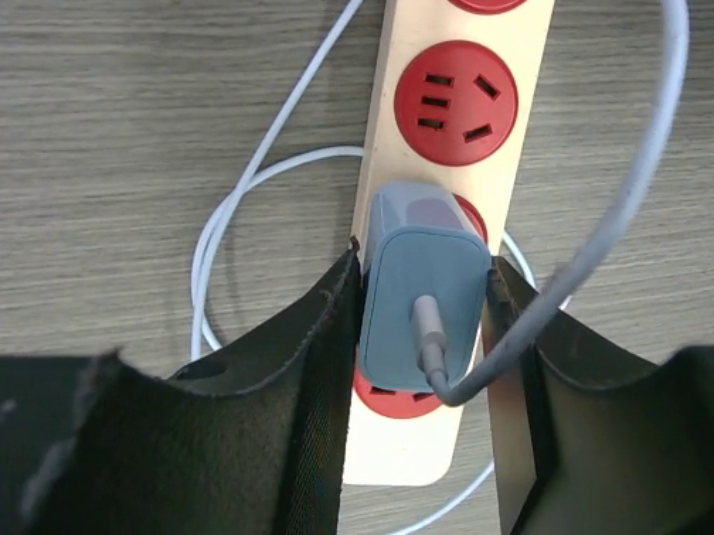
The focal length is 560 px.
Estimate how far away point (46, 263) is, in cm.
18.1
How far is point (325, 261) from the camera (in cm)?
20.2
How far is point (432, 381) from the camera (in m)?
0.11
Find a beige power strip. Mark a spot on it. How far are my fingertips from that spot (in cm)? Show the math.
Where the fingertips would meet: pixel (425, 266), depth: about 14.9 cm
Beige power strip: pixel (390, 450), depth: about 19.3 cm
Ahead = object depth - fingertip depth = 19.3 - 14.9 = 4.4 cm
Right of the fingertips: about -1.3 cm
Down from the fingertips: about 7.0 cm
Straight-line distance = sqrt(ahead^2 + right^2 + down^2) = sqrt(4.4^2 + (-1.3)^2 + 7.0^2) = 8.4 cm
